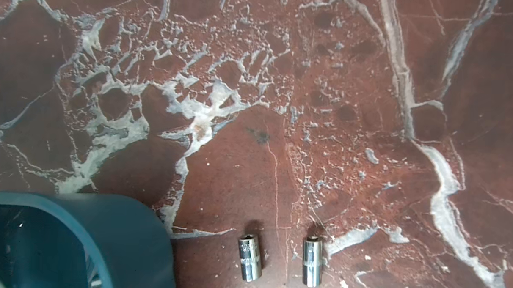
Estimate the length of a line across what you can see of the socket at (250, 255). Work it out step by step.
Physical size ≈ 2.7 cm
Opposite edges: (248, 234), (253, 280)
Size in pixels = √((253 - 248)² + (280 - 234)²) = 46 px
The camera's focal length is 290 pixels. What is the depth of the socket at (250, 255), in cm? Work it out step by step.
Distance from the camera = focal length × physical size / size in pixels = 290 × 2.7 / 46 = 17.0 cm
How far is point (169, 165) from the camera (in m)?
0.20
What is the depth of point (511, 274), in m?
0.16
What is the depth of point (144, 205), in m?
0.20
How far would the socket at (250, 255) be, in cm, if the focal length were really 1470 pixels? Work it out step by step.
Distance from the camera = focal length × physical size / size in pixels = 1470 × 2.7 / 46 = 86.3 cm
